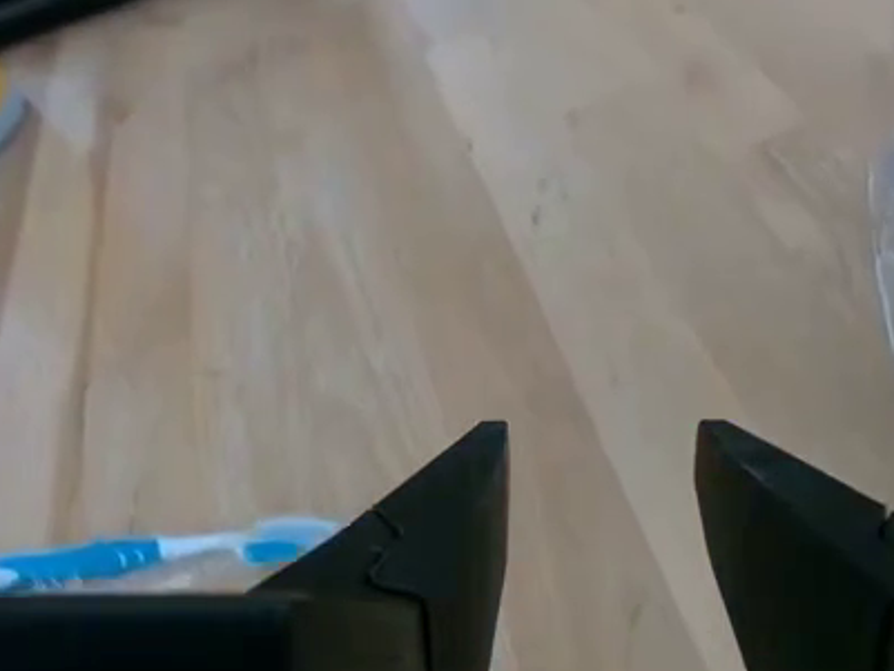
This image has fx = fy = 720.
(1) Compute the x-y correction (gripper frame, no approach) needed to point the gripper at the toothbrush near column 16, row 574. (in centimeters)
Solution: left 19.1 centimeters; down 11.5 centimeters
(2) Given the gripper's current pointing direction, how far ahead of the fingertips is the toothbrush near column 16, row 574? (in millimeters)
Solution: 107 millimeters
